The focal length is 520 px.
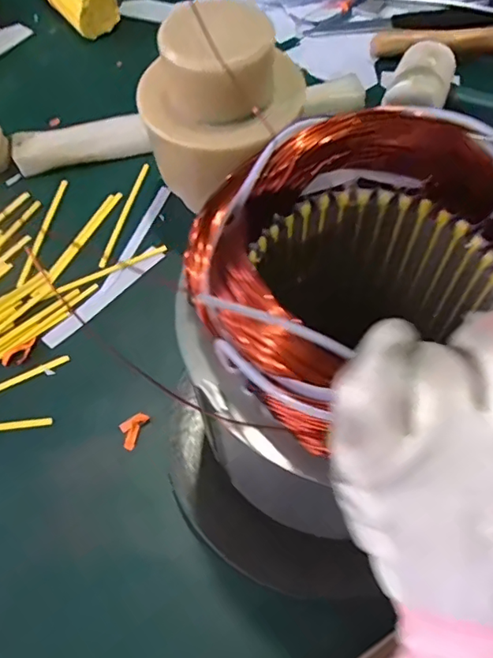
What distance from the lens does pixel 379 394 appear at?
0.469 feet

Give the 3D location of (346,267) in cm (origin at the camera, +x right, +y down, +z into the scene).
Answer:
(5.3, -3.2, 27.9)

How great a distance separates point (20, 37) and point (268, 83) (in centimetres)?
34.3

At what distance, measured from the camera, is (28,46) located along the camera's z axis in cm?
54.9

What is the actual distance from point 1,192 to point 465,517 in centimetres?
43.6

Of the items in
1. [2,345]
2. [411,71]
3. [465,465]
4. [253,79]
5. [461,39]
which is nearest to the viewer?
[465,465]

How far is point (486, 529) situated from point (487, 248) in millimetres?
124

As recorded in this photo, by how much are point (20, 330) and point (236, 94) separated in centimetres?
21.6

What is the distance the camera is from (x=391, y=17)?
1.742ft

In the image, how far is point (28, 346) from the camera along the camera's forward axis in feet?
1.212

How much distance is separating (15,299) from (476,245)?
31.6 centimetres

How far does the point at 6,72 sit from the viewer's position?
0.533m

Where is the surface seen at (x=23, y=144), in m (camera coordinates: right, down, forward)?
(-0.184, -0.150, 0.446)

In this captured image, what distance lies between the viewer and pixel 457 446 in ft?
0.450

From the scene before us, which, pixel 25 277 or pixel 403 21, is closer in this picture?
pixel 25 277

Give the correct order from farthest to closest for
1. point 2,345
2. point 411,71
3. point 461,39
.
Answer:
point 461,39, point 411,71, point 2,345

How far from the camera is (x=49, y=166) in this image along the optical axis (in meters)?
0.453

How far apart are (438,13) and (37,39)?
1.292 ft

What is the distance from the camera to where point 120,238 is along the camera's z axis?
1.378 feet

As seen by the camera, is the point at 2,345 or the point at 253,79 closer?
the point at 253,79

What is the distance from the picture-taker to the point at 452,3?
0.528m

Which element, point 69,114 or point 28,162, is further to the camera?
point 69,114

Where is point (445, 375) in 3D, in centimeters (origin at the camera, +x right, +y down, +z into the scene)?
(5.4, 1.3, 14.1)
